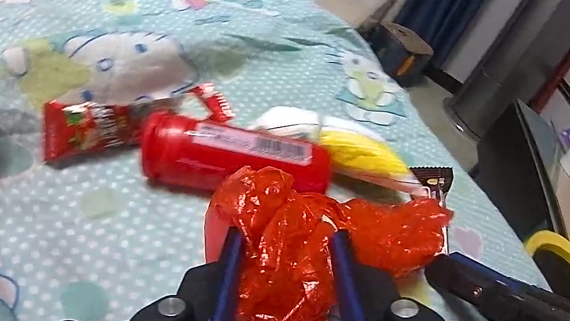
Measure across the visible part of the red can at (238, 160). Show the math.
Actual size ≈ 9.4 cm
Edges: (141, 143), (330, 176)
Size in pixels = √((330 - 141)² + (176 - 143)²) = 192 px
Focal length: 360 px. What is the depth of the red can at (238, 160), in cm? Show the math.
Depth = focal length × actual size / size in pixels = 360 × 9.4 / 192 = 17.6 cm
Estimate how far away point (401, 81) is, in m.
1.832
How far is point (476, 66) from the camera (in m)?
1.823
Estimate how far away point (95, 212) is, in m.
0.148
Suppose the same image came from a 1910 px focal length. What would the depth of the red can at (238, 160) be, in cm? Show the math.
Depth = focal length × actual size / size in pixels = 1910 × 9.4 / 192 = 93.5 cm
